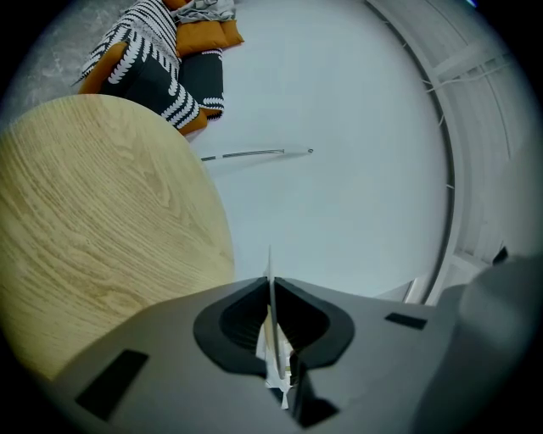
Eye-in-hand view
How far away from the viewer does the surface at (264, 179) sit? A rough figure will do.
28 in
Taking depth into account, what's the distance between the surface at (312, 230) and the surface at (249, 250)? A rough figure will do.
17 in
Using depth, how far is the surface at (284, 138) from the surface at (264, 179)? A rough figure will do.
10 in
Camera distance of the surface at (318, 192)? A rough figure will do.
28 in
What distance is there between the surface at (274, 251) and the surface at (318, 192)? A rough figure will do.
18 in
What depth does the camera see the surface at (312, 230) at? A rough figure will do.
30 in
